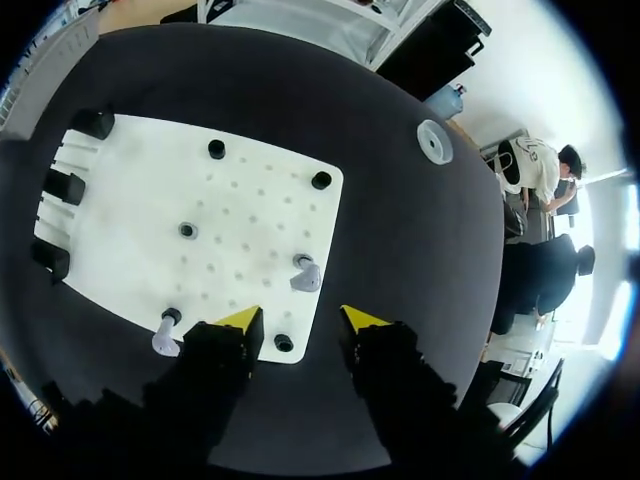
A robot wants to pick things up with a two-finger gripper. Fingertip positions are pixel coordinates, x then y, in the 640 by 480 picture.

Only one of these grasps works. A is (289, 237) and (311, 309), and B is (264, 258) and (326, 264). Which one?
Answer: A

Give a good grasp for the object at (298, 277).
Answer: [[266, 260], [327, 286]]

